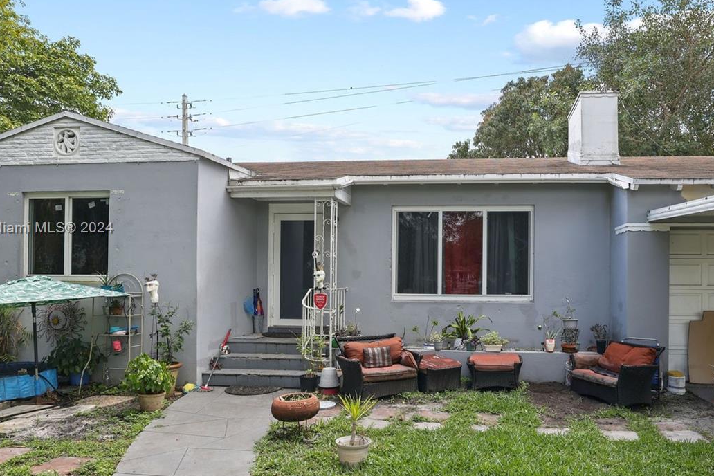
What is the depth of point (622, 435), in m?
6.684
